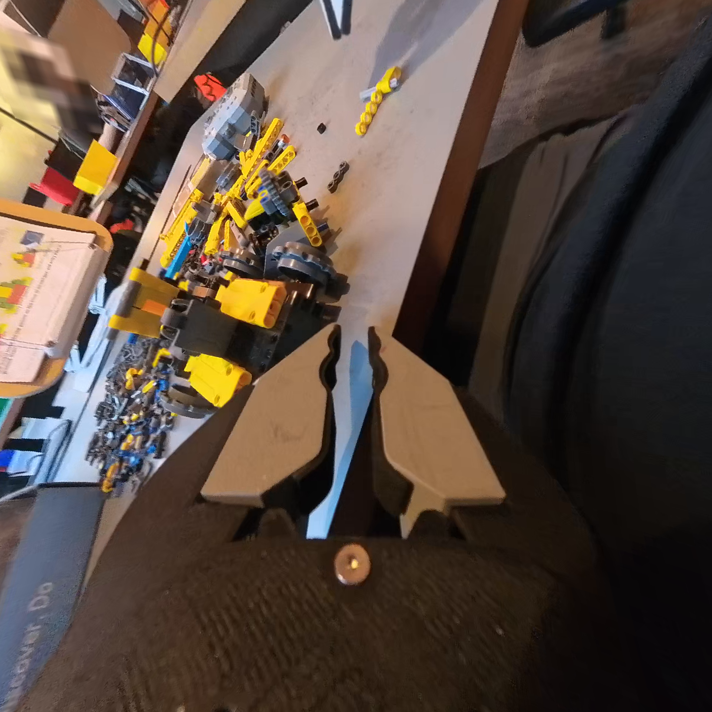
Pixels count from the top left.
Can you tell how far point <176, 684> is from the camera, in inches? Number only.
1.5
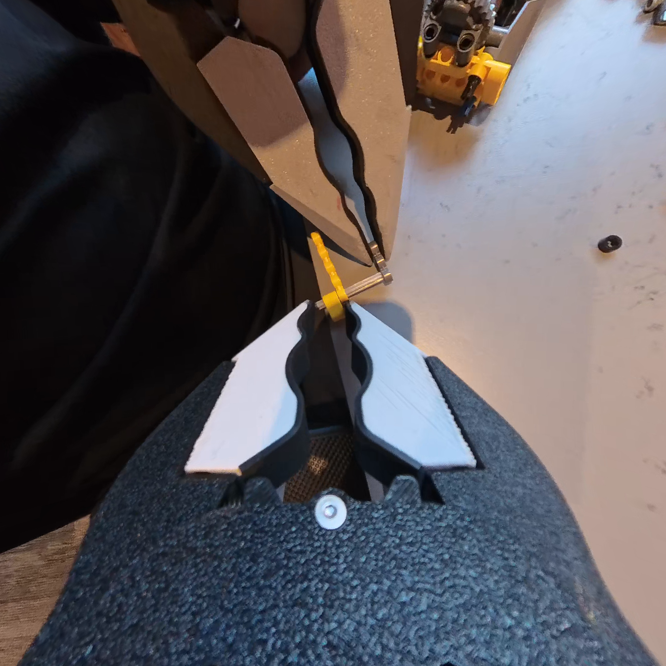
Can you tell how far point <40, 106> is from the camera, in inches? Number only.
4.9
